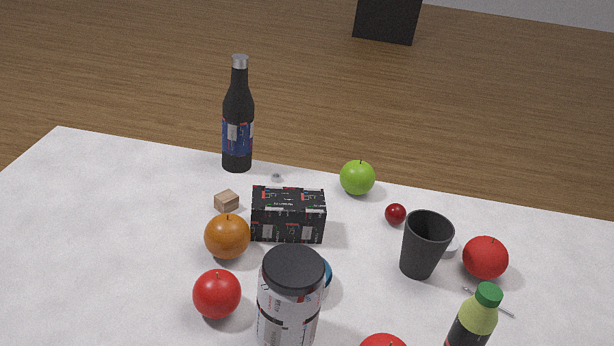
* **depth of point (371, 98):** 276 cm.
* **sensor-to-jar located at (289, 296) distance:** 53 cm.
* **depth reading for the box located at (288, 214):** 74 cm.
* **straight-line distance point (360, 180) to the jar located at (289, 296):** 38 cm.
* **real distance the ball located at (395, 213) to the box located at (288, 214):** 20 cm.
